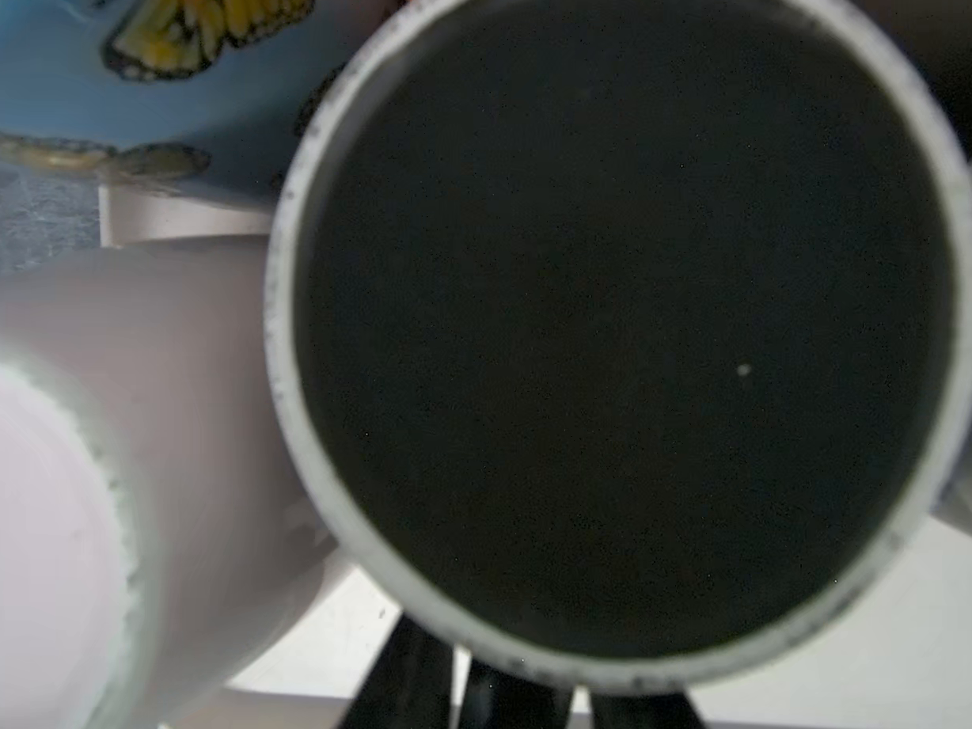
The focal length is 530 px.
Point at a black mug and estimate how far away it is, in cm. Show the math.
Position in the image: (624, 313)
Edge pixels: (369, 571), (885, 39)
Apparent span = sqrt((885 - 369)^2 + (571 - 39)^2) = 741 px
Actual span: about 7.7 cm
Depth = focal length * actual span / apparent span = 530 * 7.7 / 741 = 5.5 cm
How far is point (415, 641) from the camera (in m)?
0.072
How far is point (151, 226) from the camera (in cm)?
16.4
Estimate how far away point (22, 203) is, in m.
0.174
